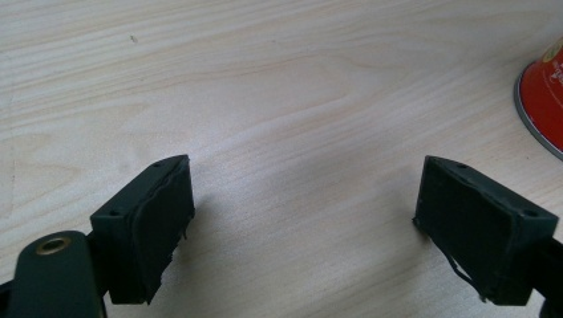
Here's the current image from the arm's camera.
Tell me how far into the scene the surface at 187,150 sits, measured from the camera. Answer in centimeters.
11.4cm.
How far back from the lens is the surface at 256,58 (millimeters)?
138mm.
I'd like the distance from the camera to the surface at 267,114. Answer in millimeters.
123mm.
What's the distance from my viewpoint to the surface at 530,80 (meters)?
0.121m.
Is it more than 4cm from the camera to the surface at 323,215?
Yes.
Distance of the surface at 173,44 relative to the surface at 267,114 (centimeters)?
6.5cm.
